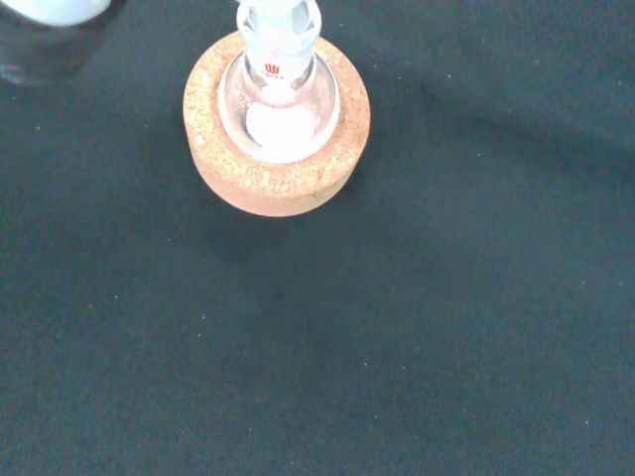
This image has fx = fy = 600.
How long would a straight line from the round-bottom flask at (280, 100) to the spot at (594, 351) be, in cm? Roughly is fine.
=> 18 cm or so.
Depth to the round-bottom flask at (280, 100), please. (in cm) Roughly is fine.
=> 23 cm from the camera.
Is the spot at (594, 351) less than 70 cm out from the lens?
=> Yes.
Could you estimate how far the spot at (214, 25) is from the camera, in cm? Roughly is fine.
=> Approximately 29 cm.
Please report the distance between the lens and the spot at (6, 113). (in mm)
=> 268 mm.
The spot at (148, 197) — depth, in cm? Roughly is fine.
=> Its depth is about 27 cm.
